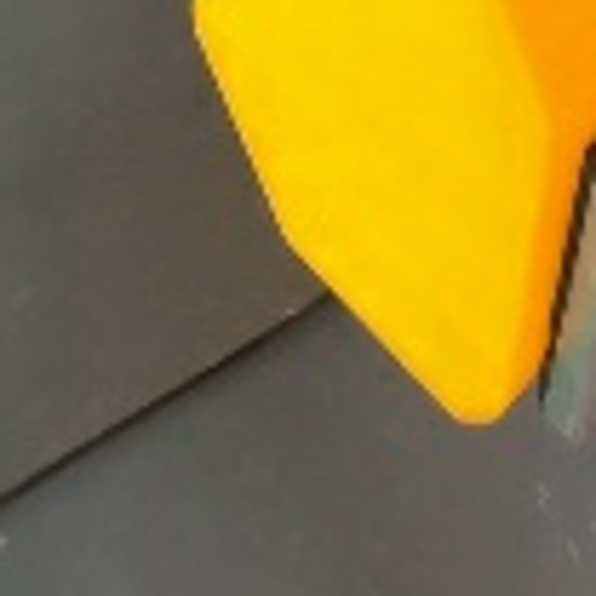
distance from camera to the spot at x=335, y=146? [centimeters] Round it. ~14 centimeters
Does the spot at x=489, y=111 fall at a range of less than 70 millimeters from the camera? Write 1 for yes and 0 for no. 0
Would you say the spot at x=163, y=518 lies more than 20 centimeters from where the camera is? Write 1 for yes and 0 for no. 1
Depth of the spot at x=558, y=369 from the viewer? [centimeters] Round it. ~13 centimeters
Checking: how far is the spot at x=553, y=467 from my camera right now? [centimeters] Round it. ~37 centimeters
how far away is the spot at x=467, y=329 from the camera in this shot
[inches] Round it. ~5 inches
